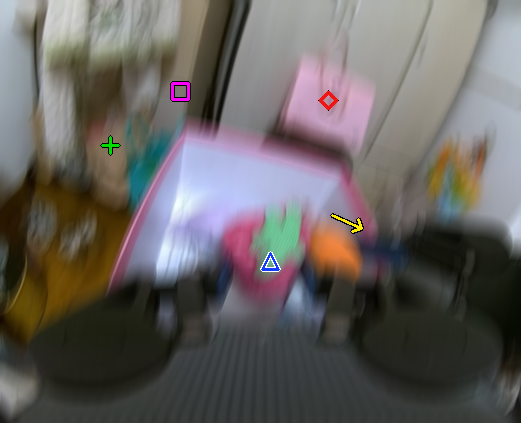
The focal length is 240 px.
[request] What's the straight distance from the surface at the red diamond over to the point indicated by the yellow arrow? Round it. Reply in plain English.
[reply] Approximately 71cm.
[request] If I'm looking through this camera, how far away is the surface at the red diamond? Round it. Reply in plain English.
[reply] Roughly 81cm from the viewpoint.
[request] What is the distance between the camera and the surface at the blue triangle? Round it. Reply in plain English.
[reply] Somewhere near 13cm.
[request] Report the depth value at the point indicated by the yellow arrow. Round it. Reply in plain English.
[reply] Roughly 23cm.
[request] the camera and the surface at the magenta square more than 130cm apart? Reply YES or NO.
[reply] NO
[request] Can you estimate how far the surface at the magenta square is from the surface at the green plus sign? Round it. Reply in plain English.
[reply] They're about 41cm apart.
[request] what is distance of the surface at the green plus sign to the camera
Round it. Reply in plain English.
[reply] Approximately 75cm.
